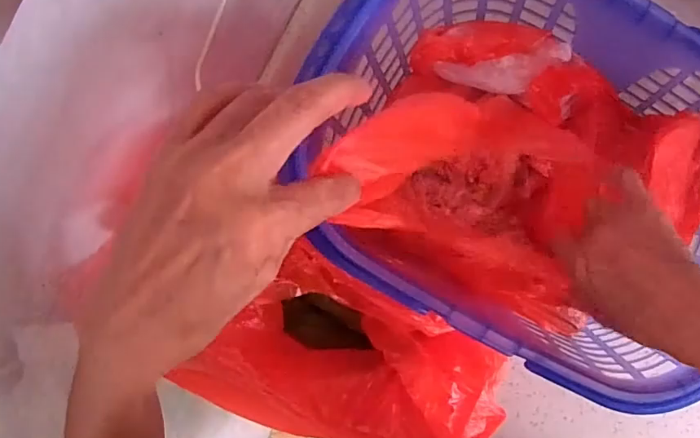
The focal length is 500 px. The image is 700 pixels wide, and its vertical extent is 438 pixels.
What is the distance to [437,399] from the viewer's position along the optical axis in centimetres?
38.1

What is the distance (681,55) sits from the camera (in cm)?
30.1

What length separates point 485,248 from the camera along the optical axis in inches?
16.69

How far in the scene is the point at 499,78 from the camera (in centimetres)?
42.8

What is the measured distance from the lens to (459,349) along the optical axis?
388 millimetres

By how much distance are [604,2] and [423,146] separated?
7.40 inches

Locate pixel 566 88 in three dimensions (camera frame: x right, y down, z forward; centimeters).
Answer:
(19.3, -11.9, 41.1)

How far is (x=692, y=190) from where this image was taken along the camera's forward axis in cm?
37.3

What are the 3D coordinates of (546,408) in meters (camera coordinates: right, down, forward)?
(0.202, 0.205, 0.478)

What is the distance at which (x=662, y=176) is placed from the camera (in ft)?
0.984

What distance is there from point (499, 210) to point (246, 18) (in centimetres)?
28.1

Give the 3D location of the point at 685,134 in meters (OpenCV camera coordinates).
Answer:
(0.233, -0.059, 0.292)

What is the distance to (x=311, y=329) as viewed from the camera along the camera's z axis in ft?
1.574

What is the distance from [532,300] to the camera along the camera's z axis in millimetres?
395
